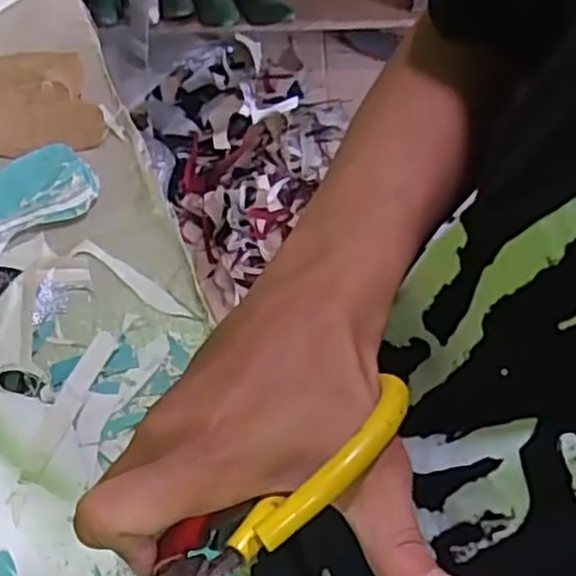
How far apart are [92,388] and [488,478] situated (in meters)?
0.499

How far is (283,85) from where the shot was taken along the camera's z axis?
74.59 inches

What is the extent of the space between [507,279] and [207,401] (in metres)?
0.111

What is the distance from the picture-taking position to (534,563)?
0.852 ft

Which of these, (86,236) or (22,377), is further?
(86,236)

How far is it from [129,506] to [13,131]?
0.674 meters

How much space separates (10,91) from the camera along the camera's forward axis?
0.821 meters

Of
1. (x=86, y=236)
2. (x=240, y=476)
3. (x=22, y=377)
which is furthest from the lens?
(x=86, y=236)

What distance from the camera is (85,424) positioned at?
0.665m

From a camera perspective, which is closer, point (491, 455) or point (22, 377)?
point (491, 455)

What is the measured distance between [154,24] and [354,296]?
1452mm

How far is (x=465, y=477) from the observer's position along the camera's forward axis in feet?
0.928

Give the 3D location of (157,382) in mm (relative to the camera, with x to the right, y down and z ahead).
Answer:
(-130, 95, 722)

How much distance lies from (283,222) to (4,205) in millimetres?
1020

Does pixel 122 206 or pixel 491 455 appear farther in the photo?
pixel 122 206

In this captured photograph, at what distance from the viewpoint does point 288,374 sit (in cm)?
28.3

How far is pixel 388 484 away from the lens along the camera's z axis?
0.263m

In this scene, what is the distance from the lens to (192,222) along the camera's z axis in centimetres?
169.2

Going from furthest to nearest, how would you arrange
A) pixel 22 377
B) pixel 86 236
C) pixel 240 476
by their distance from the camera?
1. pixel 86 236
2. pixel 22 377
3. pixel 240 476

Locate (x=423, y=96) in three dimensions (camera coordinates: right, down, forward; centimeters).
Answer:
(5.9, -8.6, 37.8)

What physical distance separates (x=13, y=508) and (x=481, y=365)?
49.1cm

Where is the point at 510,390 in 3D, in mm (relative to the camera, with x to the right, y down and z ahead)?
(76, 38, 280)

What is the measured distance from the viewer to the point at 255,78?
1.955m
